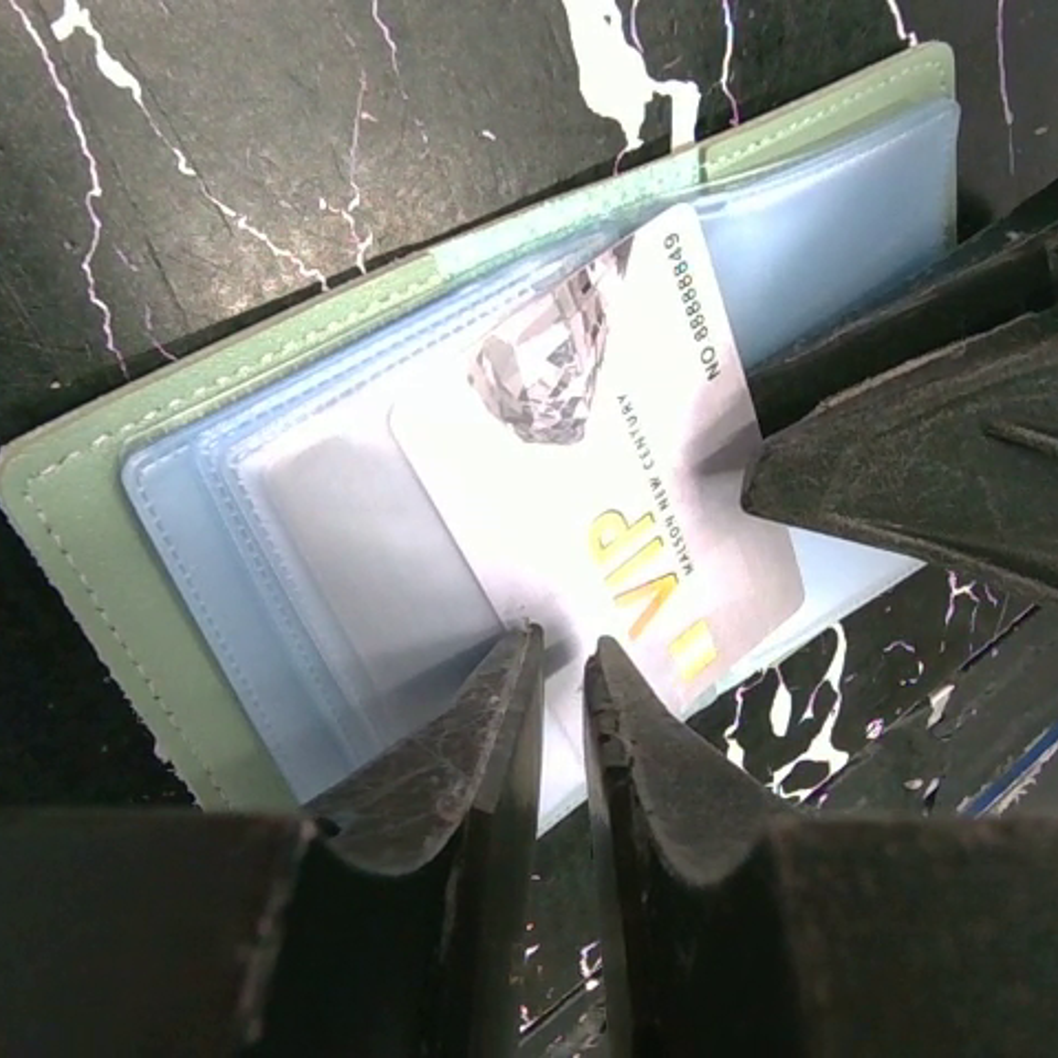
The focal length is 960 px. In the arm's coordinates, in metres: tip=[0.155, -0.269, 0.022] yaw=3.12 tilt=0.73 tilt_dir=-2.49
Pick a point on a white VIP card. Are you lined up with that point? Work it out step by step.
White VIP card: at (605, 474)
Going straight down, the gripper lands at: (544, 642)
Error right in the picture ~ 0.011 m
Error up in the picture ~ 0.026 m
Picture right, in the arm's axes = (cos(yaw), sin(yaw)) = (cos(3.12), sin(3.12)) = (-1.000, 0.022)
Picture up, in the arm's axes = (-sin(yaw), cos(yaw)) = (-0.022, -1.000)
Move = error right * picture right + error up * picture up = 0.011 * (-1.000, 0.022) + 0.026 * (-0.022, -1.000) = (-0.012, -0.026) m
Target = tip + move = (0.155, -0.269) + (-0.012, -0.026) = (0.143, -0.295) m
Length of the move = sqrt((-0.012)**2 + (-0.026)**2) = 0.029 m
Lined up (within 0.02 m)? 0.029 >= 0.02, so no
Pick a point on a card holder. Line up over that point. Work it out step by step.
Card holder: at (106, 549)
Going straight down, the gripper lands at: (544, 642)
Error right in the picture ~ -0.059 m
Error up in the picture ~ 0.031 m
Picture right, in the arm's axes = (cos(yaw), sin(yaw)) = (cos(3.12), sin(3.12)) = (-1.000, 0.022)
Picture up, in the arm's axes = (-sin(yaw), cos(yaw)) = (-0.022, -1.000)
Move = error right * picture right + error up * picture up = -0.059 * (-1.000, 0.022) + 0.031 * (-0.022, -1.000) = (0.058, -0.032) m
Target = tip + move = (0.155, -0.269) + (0.058, -0.032) = (0.213, -0.301) m
Length of the move = sqrt(0.058**2 + (-0.032)**2) = 0.066 m
Already lined up (within 0.02 m)? 0.066 >= 0.02, so no
